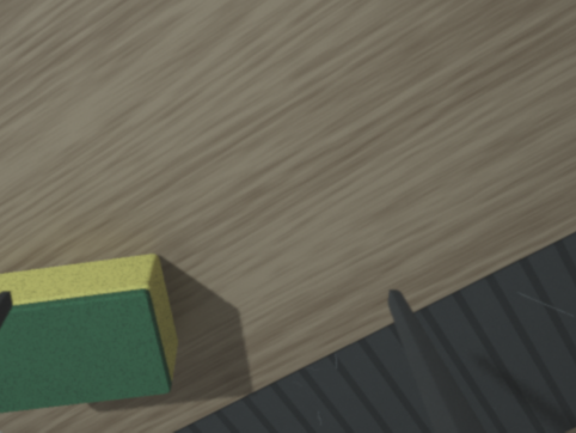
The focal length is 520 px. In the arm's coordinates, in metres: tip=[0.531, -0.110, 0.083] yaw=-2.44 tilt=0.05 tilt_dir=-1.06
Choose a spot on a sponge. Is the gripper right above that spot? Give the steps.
Sponge: at (78, 335)
Where the gripper would land: (218, 116)
Offset right in the image ≈ -0.073 m
Offset up in the image ≈ -0.103 m
Image right, in the arm's axes = (cos(yaw), sin(yaw)) = (cos(-2.44), sin(-2.44)) = (-0.764, -0.645)
Image up, in the arm's axes = (-sin(yaw), cos(yaw)) = (0.645, -0.764)
Move = offset right × image right + offset up × image up = -0.073 × (-0.764, -0.645) + (-0.103) × (0.645, -0.764) = (-0.011, 0.126) m
Target = tip + move = (0.531, -0.110) + (-0.011, 0.126) = (0.520, 0.016) m
Length of the move = √((-0.011)² + 0.126²) = 0.126 m
Lined up (within 0.02 m)? 0.126 ≥ 0.02, so no
